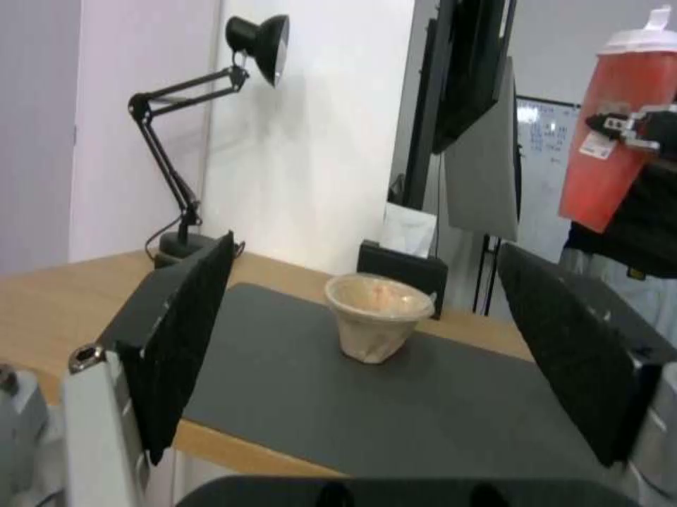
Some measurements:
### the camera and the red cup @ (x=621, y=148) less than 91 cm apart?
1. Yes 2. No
1

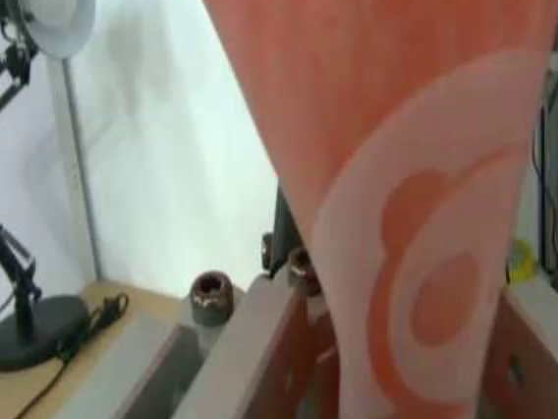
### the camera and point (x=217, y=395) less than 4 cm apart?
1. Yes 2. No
2

